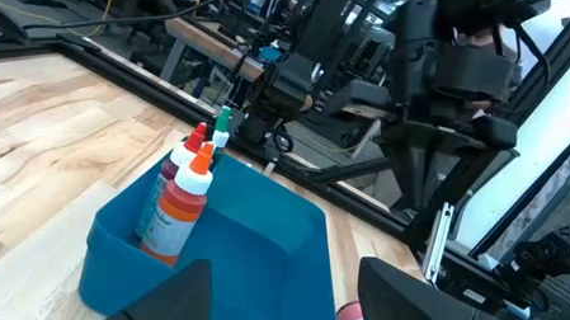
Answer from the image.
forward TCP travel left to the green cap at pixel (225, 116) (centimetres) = 34.8
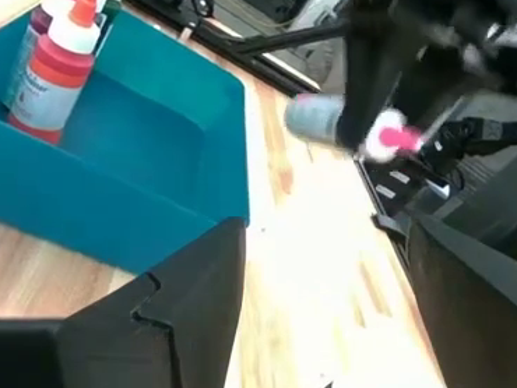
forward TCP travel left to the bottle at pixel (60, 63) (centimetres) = 18.8
